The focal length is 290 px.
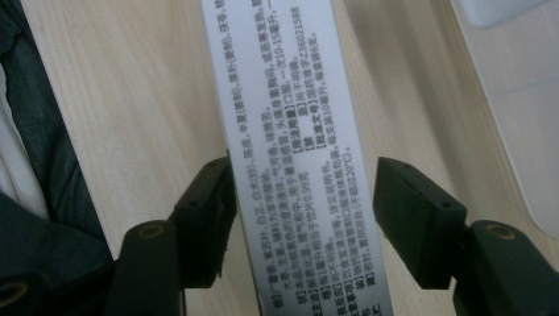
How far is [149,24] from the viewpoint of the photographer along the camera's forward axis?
0.151m

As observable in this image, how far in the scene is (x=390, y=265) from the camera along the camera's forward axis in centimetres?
15.6

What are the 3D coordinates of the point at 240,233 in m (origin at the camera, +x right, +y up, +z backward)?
(-0.020, -0.040, -0.150)

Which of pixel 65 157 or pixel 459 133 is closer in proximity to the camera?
pixel 459 133

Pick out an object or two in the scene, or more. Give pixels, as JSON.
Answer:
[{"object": "carton", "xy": [276, 99]}]

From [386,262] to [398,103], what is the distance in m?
0.088

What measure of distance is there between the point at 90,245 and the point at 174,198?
15.0 centimetres

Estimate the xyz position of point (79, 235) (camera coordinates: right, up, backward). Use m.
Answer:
(-0.169, -0.066, -0.241)

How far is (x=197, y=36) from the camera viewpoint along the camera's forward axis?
0.500ft

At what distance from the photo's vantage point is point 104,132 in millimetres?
148

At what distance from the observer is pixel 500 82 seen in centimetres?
15.8

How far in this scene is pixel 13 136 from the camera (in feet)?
0.734

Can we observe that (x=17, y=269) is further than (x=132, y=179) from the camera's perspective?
Yes

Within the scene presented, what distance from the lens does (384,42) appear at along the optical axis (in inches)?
6.21

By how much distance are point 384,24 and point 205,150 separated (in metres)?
0.120

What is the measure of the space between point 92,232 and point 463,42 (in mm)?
310

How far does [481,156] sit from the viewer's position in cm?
16.1

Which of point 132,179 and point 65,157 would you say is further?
point 65,157
